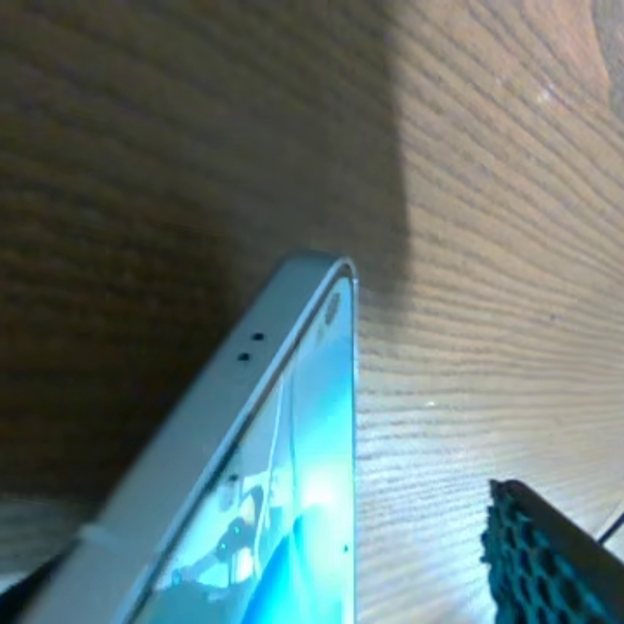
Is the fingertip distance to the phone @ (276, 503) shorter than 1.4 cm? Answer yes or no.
No.
